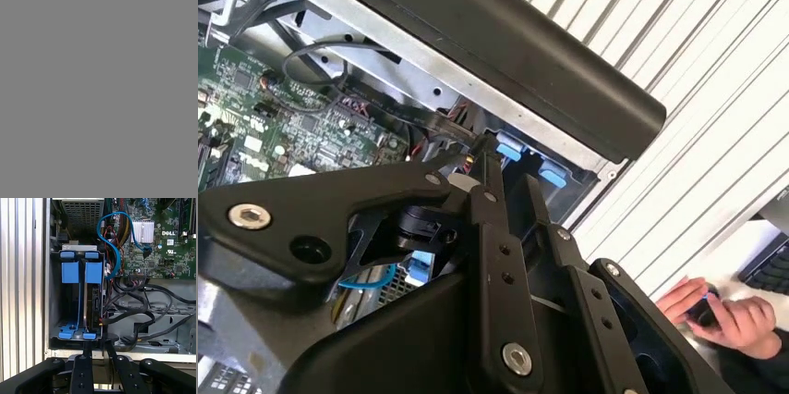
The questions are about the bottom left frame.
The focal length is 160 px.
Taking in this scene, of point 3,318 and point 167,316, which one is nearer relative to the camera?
point 167,316

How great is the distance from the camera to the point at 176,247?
346 millimetres

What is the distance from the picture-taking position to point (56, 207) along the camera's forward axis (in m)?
0.206

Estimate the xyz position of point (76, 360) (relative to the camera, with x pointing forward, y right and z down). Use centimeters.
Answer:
(10.4, -1.4, 4.2)

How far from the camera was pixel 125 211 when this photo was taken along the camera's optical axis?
0.261 metres

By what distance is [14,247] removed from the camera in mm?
345

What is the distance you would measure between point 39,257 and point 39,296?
0.290 feet

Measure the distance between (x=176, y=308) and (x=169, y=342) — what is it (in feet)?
0.330

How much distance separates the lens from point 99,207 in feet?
0.676

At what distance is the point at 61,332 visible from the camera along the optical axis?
0.685 ft

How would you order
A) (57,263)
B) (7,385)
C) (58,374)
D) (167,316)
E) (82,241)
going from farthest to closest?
(82,241) → (167,316) → (57,263) → (58,374) → (7,385)

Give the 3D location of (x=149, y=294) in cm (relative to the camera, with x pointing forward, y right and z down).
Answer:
(36.2, 11.1, -0.3)

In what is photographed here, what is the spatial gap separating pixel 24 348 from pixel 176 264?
15.00 inches

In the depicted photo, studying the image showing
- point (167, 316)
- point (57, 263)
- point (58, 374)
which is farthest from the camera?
point (167, 316)

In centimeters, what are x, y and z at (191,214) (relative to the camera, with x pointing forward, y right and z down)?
(31.8, 17.5, -15.3)

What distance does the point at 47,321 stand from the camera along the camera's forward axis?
19.5 centimetres

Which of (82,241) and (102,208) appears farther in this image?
(82,241)

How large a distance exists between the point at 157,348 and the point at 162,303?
0.475ft

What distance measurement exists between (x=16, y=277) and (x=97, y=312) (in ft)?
0.781

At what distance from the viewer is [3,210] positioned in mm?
338

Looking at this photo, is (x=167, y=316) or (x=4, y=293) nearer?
(x=167, y=316)

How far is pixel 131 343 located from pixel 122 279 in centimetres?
14.8

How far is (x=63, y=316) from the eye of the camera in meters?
0.314
